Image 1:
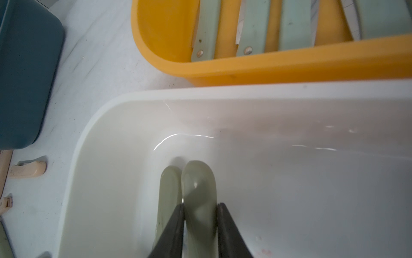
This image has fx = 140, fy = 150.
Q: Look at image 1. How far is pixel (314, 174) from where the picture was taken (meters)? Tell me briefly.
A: 0.095m or so.
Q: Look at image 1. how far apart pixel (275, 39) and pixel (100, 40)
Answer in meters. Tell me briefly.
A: approx 0.240m
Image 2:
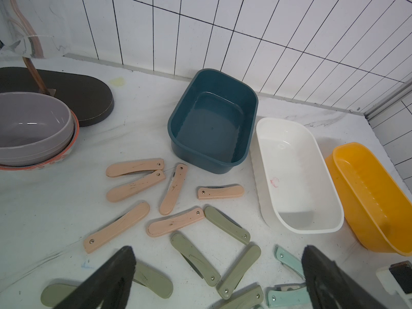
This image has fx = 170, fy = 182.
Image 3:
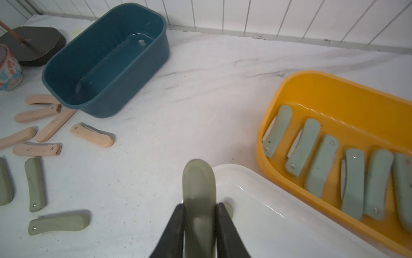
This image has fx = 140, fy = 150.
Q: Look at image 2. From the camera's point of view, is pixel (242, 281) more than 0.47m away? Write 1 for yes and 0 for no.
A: 0
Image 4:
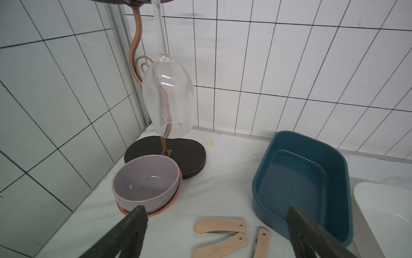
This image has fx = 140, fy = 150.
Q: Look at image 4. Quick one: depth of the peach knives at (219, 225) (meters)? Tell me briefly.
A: Close to 0.274m.
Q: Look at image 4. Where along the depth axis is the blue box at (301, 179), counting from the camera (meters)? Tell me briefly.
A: 0.356m or so.
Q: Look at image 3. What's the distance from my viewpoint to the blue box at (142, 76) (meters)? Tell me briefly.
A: Estimated at 0.292m.
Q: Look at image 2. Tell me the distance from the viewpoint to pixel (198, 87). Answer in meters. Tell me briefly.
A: 0.440m or so.
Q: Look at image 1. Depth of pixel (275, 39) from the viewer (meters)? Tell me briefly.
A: Estimated at 0.116m.
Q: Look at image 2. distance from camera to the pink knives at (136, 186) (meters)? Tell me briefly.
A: 0.312m, roughly.
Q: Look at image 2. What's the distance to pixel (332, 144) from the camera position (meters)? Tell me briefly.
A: It's about 0.517m away.
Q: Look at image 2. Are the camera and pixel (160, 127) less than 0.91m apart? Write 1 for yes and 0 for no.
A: 1
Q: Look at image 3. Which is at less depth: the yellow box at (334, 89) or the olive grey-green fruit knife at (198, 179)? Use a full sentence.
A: The olive grey-green fruit knife is closer to the camera.
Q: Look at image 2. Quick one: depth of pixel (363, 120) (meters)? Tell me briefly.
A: Depth: 0.631m.
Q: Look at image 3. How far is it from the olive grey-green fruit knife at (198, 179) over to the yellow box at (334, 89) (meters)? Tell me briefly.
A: About 0.245m, straight-line.
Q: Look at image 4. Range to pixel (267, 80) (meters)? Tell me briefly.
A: About 0.400m from the camera.
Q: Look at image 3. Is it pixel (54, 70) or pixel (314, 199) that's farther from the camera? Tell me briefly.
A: Looks like pixel (54, 70).
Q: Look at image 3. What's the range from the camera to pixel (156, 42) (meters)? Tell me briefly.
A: About 0.272m from the camera.
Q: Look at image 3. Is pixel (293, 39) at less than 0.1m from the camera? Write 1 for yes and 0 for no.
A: 0
